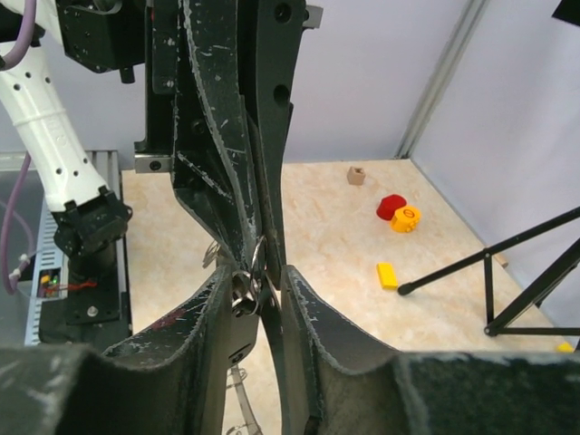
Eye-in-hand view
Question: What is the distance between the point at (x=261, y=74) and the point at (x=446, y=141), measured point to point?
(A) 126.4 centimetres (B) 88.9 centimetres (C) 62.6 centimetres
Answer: B

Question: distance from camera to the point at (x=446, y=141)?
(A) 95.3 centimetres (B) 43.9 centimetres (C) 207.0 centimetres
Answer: A

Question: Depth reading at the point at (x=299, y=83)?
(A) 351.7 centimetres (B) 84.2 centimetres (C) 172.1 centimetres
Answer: B

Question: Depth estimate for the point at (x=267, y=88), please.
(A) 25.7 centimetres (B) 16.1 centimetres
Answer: B

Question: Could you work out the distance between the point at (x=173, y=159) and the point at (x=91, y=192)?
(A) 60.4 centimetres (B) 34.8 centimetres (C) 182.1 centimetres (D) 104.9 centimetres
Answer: B

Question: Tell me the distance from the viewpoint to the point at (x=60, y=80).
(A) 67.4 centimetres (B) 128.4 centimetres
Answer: A

